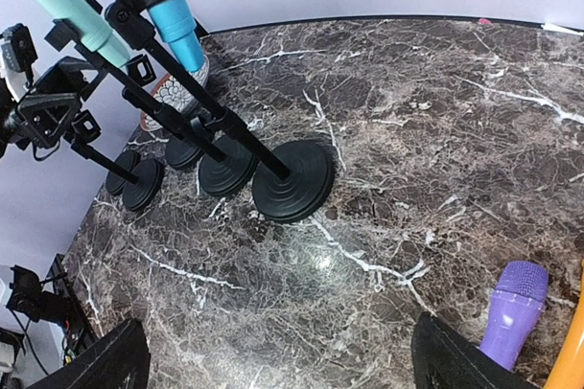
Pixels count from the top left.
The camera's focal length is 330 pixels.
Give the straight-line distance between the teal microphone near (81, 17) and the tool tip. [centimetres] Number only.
30.8
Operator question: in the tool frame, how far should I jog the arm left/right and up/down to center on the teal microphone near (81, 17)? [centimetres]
18.5 left / 11.4 up
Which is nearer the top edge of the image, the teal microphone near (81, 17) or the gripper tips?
the teal microphone near (81, 17)
